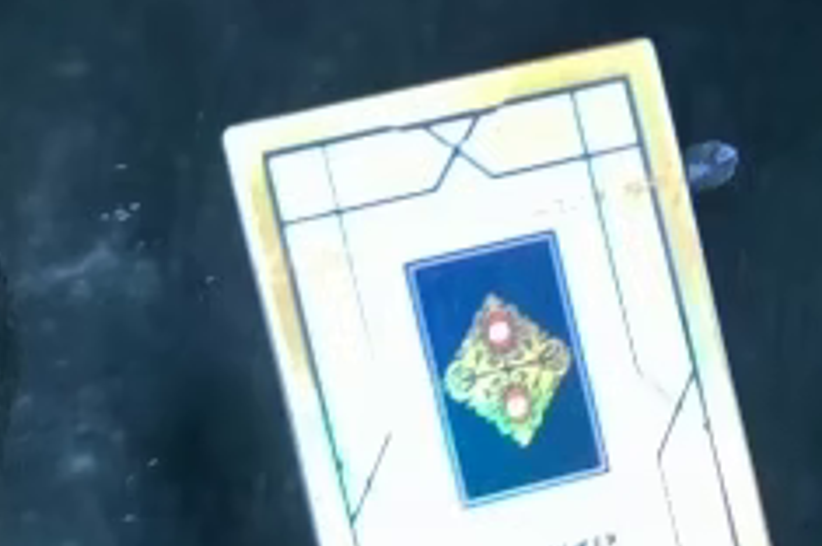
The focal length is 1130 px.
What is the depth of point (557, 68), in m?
0.16
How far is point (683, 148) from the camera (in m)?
0.17
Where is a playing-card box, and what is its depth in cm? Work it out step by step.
Position in the image: (512, 418)
Edge pixels: (305, 476), (727, 377)
Size in the image = √((727 − 305)² + (476 − 377)²) = 433 px
Physical size ≈ 6.2 cm
Depth = focal length × physical size / size in the image = 1130 × 6.2 / 433 = 16.2 cm
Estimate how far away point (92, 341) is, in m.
0.16
